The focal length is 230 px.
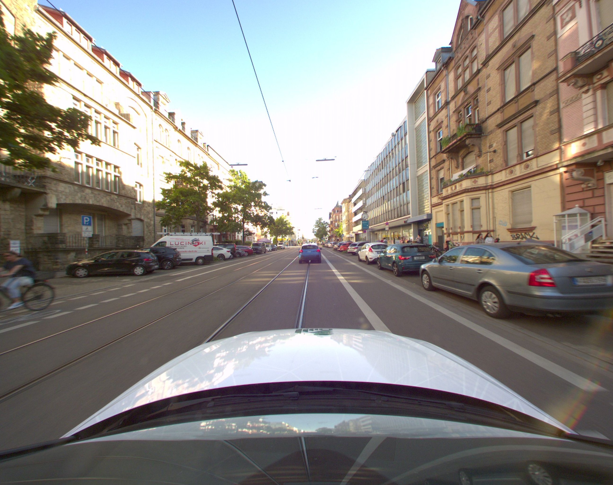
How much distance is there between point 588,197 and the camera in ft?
33.4

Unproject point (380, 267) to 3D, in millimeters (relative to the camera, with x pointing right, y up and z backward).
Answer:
(3831, -1449, -12565)

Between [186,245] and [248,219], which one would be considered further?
[248,219]

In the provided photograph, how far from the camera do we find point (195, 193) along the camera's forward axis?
18384mm

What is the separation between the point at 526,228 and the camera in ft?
42.9

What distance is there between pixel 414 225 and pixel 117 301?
28726 millimetres

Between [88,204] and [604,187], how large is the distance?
98.3ft

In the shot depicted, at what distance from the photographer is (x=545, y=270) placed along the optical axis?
3787 millimetres

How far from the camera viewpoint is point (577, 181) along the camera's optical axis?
1057 cm

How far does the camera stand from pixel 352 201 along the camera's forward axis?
6662cm

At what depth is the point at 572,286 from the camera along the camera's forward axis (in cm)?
369

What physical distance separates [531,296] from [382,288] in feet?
12.9

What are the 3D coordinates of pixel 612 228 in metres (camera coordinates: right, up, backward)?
(12.57, 0.51, -9.55)

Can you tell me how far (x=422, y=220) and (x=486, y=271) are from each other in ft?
76.9

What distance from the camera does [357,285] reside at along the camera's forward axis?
311 inches

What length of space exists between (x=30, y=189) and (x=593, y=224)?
29003mm

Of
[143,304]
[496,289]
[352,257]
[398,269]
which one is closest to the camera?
[496,289]

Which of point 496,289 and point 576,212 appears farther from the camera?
point 576,212

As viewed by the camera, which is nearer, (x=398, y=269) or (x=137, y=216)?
(x=398, y=269)

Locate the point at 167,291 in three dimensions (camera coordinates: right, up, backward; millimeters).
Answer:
(-4966, -1711, -7929)

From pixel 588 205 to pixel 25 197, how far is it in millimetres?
30068

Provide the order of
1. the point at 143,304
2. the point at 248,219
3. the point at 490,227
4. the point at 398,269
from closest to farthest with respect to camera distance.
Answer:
1. the point at 143,304
2. the point at 398,269
3. the point at 490,227
4. the point at 248,219

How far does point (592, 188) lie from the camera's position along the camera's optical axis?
10.0 metres
